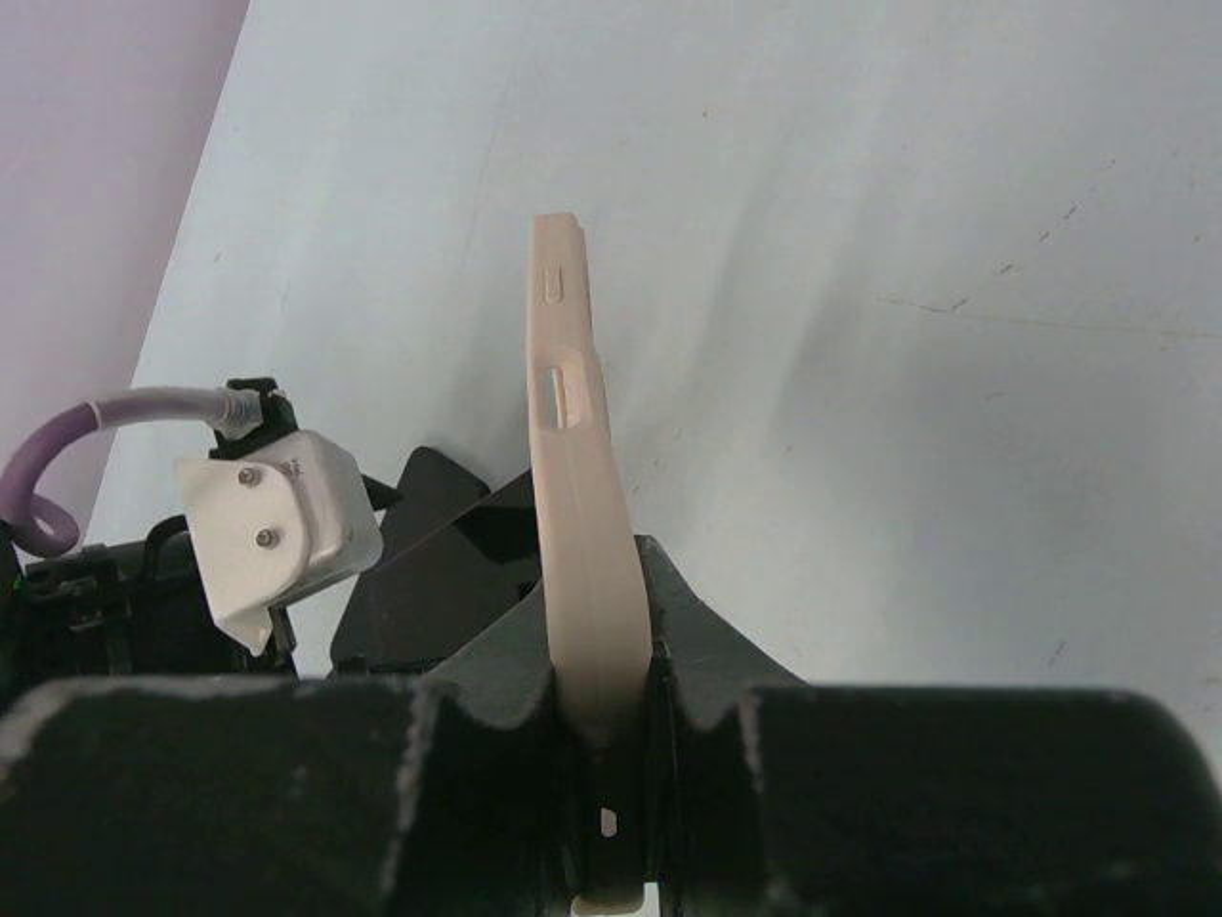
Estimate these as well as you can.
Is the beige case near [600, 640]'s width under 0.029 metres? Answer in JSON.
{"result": true}
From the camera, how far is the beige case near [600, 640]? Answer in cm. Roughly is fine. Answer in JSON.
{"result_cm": 9}
